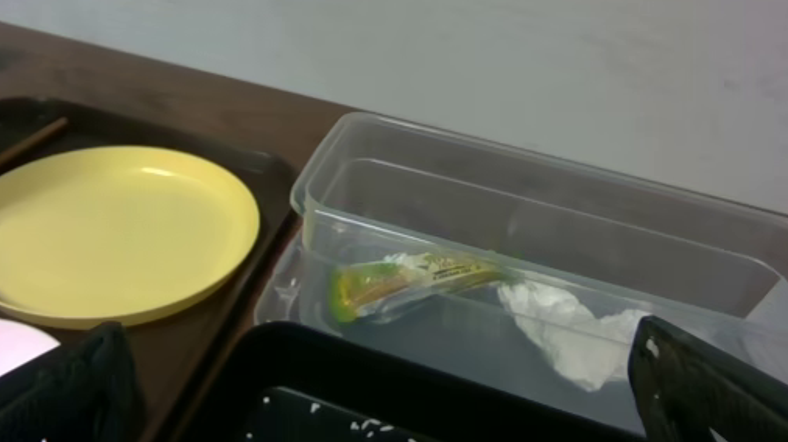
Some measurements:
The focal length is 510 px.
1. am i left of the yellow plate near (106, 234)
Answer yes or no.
no
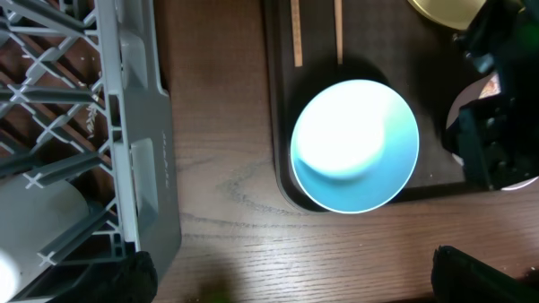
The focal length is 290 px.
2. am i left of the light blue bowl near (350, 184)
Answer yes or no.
yes
